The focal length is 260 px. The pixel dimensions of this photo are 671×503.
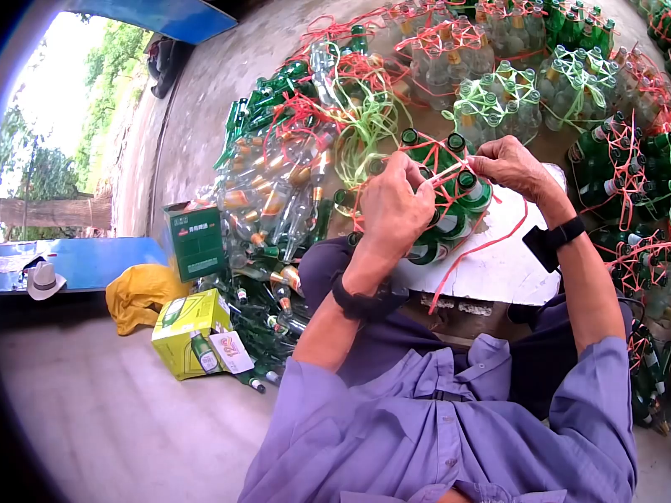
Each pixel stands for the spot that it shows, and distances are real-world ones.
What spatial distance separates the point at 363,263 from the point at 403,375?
262mm

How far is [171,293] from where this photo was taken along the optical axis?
124.6 centimetres

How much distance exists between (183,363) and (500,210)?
1111 mm

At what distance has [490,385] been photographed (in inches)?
13.54

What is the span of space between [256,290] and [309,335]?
820mm

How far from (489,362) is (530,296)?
0.691ft

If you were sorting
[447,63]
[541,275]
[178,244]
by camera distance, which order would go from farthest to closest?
[178,244] → [447,63] → [541,275]

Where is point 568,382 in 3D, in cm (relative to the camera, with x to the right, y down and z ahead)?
(26.0, 15.6, 17.7)

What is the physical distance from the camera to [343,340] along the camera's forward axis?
1.064ft

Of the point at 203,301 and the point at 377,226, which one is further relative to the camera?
the point at 203,301

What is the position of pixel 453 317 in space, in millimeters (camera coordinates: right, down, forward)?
(373, 213, 746)

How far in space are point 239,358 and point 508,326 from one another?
89.9 centimetres

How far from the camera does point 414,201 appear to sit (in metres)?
0.269

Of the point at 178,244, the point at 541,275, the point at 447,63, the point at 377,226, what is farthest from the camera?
the point at 178,244

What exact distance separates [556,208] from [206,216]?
1.036 metres

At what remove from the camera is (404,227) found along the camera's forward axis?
26.8 centimetres

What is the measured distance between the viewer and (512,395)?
310 mm

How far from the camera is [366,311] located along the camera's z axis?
1.008 ft

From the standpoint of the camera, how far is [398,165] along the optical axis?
10.82 inches

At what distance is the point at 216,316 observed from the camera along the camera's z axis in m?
0.874

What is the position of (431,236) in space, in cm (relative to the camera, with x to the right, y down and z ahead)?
(16.0, -2.6, 41.1)

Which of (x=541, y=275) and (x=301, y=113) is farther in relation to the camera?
(x=301, y=113)

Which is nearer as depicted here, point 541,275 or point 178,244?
point 541,275
